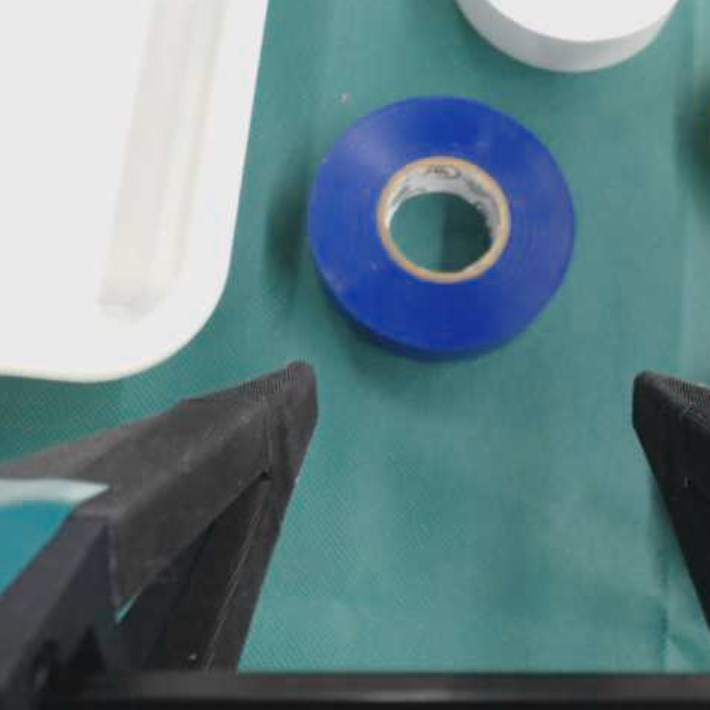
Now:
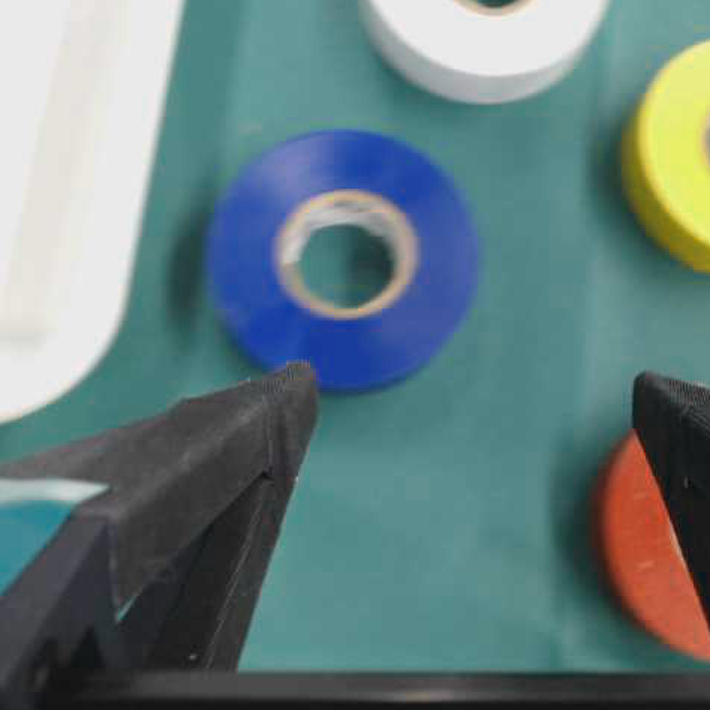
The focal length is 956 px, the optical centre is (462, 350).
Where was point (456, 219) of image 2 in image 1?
[552, 183]
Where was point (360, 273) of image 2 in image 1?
[457, 238]
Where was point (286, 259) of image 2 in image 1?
[384, 225]
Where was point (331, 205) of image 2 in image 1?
[426, 172]
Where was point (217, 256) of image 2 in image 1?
[317, 221]
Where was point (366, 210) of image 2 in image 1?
[461, 177]
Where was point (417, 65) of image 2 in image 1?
[509, 32]
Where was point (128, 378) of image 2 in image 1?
[228, 343]
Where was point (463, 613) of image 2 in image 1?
[563, 579]
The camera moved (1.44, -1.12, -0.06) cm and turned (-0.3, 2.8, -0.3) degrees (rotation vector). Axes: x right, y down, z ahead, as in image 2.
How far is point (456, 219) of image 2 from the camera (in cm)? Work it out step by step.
Same point in image 1: (552, 183)
Lens distortion: small
With the camera's turn undone = (552, 183) rotated by (0.3, -2.8, 0.3) degrees = (506, 179)
Parallax in x = 506 - 456 = 50 px
Pixels from centre = 506 - 462 = 44 px
Depth = (focal length × move right - pixels from centre × move ahead) / parallax = (956 × 1.44 - 44 × (-0.06)) / 50 = (1376.64 - (-2.64)) / 50 = 1379.28 / 50 = 27.6 cm
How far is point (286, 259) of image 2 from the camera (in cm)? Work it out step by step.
Same point in image 1: (384, 225)
Lens distortion: small
With the camera's turn undone = (384, 225) rotated by (0.3, -2.8, 0.3) degrees = (337, 219)
Parallax in x = 337 - 286 = 51 px
Pixels from centre = 337 - 462 = -125 px
Depth = (focal length × move right - pixels from centre × move ahead) / parallax = (956 × 1.44 - (-125) × (-0.06)) / 51 = (1376.64 - 7.5) / 51 = 1369.14 / 51 = 26.8 cm
